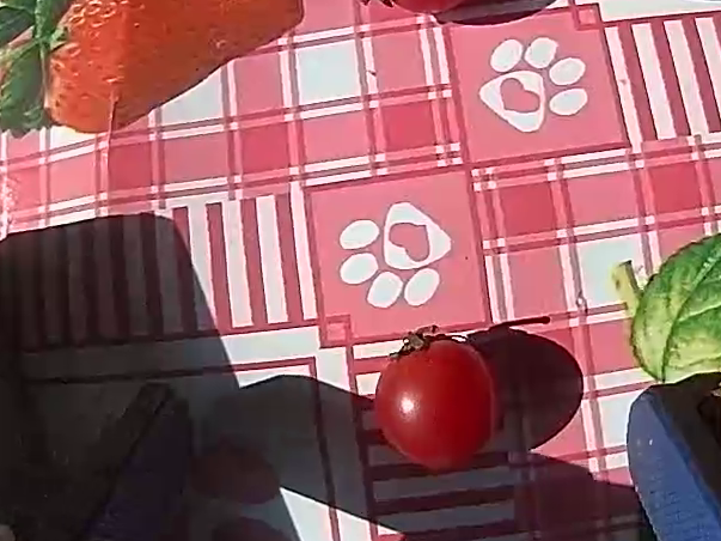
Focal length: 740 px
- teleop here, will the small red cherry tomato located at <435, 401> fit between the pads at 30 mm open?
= Yes
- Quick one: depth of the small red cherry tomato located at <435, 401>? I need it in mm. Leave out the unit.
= 108
